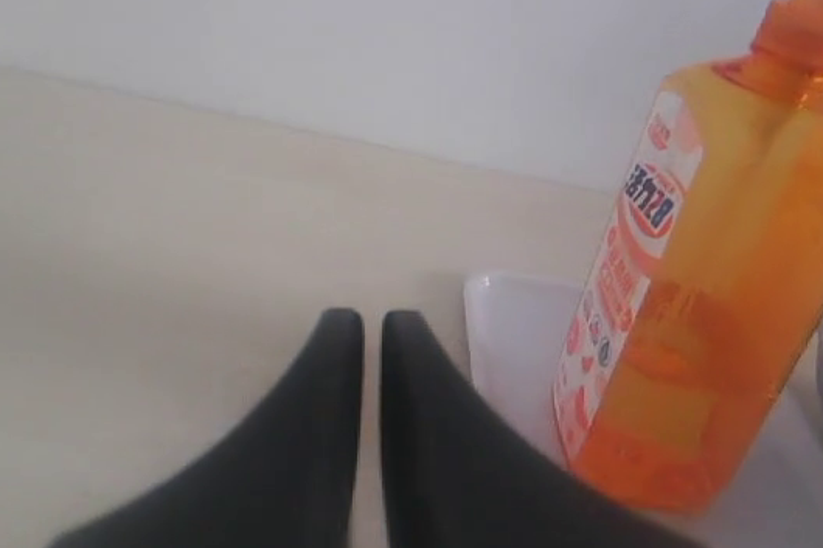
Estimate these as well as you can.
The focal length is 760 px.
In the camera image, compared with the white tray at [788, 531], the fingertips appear higher.
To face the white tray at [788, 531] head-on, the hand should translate 7.4 inches right and 8.2 inches down.
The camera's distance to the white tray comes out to 14.3 inches.
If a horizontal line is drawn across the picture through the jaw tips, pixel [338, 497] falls below it.
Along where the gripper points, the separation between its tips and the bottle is 6.3 inches.
